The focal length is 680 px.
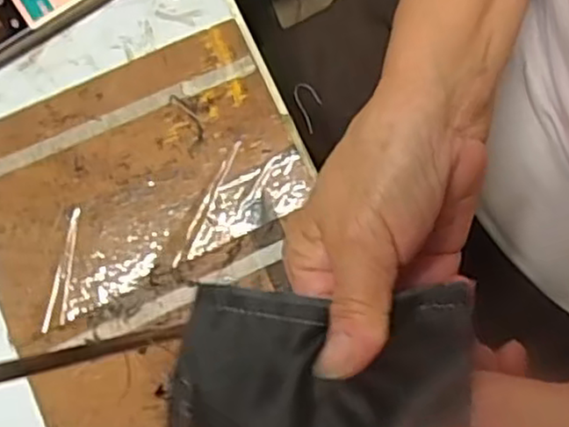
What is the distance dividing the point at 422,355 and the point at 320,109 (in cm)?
26.1

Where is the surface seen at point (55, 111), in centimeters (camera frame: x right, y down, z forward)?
(-12.5, -5.8, 40.2)

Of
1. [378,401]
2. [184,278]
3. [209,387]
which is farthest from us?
[184,278]

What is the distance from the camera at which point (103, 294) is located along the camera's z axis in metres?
0.38

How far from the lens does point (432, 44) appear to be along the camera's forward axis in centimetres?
25.0

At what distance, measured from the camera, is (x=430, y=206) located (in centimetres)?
24.0

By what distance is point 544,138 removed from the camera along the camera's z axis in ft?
1.05

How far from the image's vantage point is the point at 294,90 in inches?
18.28

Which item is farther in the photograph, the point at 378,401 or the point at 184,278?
the point at 184,278

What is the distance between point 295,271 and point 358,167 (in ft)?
0.16

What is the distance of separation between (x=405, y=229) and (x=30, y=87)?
0.895 feet

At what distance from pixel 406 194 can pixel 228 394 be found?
96 mm

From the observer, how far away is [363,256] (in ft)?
0.78

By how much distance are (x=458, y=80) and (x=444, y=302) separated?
0.09 m

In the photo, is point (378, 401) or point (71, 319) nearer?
point (378, 401)

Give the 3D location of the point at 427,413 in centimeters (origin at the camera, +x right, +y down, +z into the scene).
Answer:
(4.6, 6.4, 21.4)

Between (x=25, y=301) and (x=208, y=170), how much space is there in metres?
0.12

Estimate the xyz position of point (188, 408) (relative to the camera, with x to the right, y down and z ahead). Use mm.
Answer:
(-33, 70, 253)

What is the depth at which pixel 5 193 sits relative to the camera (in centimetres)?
39.7

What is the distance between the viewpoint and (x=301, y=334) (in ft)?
0.84

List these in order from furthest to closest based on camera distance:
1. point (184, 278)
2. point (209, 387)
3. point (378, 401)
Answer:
point (184, 278)
point (209, 387)
point (378, 401)

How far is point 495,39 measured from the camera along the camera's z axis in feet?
0.87
